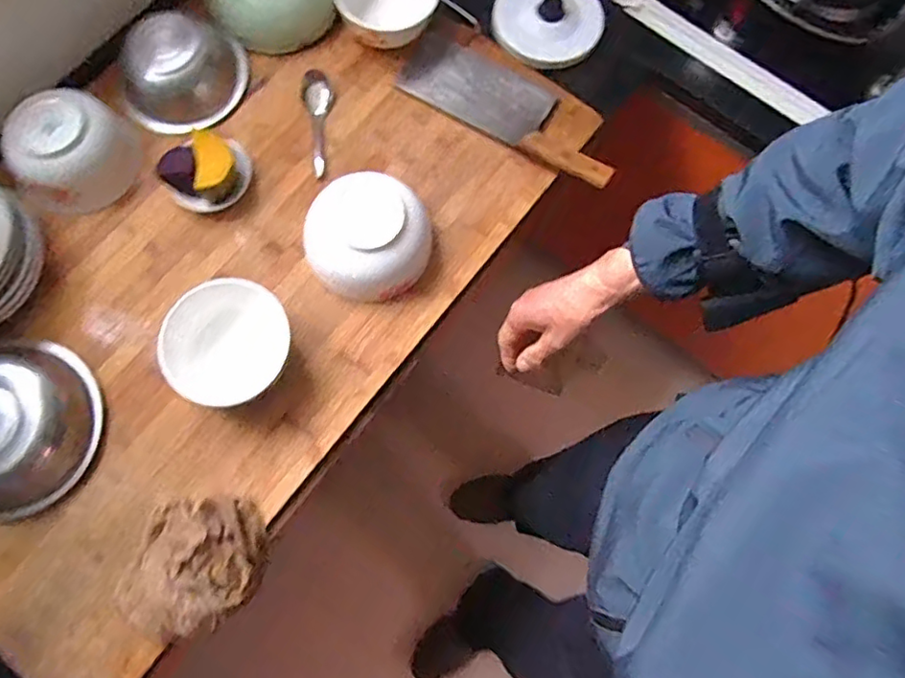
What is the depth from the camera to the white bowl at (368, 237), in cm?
66.7
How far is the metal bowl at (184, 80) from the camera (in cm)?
72.5
